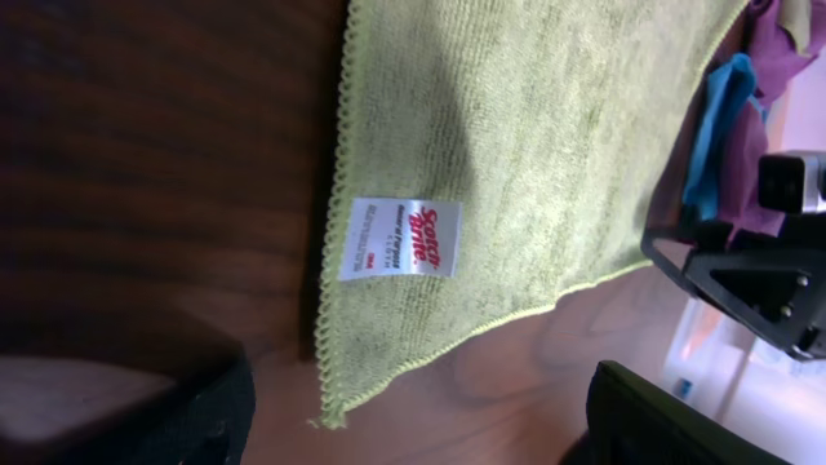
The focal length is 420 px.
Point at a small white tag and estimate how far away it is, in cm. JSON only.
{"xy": [403, 231], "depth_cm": 11.4}
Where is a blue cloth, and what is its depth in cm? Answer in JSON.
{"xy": [732, 79], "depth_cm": 39.2}
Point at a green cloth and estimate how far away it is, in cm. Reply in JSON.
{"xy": [514, 98], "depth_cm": 13.9}
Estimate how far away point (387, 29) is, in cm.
9.6
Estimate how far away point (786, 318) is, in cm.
26.0
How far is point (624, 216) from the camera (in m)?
0.271
